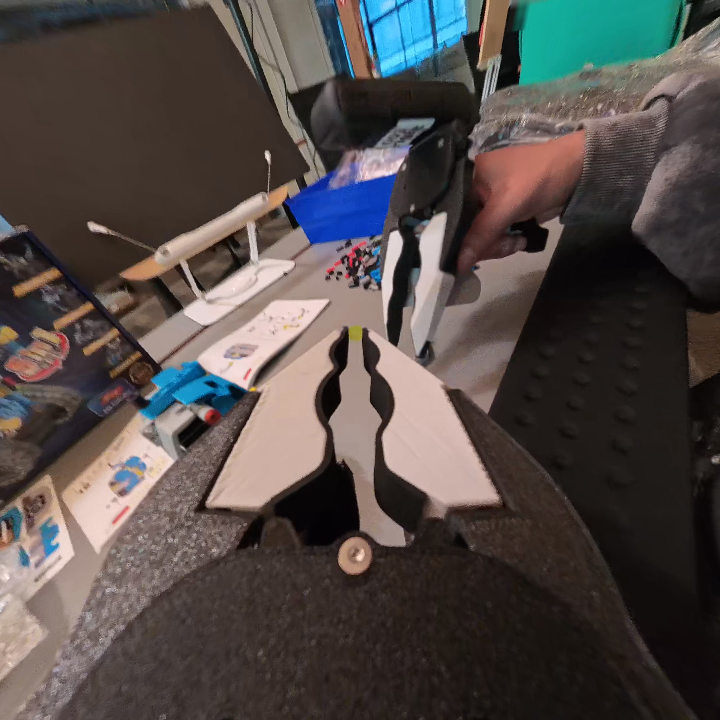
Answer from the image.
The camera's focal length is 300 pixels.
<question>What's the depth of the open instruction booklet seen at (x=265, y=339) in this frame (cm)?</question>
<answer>Around 42.3 centimeters</answer>
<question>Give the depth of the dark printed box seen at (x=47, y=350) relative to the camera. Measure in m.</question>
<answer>Around 0.358 meters</answer>
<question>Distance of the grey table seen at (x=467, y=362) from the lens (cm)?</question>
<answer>Around 27.5 centimeters</answer>
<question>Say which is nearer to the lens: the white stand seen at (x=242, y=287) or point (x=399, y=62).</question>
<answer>The white stand seen at (x=242, y=287)</answer>
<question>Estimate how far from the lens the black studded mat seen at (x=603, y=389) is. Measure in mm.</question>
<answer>Around 191 millimeters</answer>
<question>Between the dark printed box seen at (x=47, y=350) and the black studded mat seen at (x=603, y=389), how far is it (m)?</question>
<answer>Around 0.552 meters</answer>
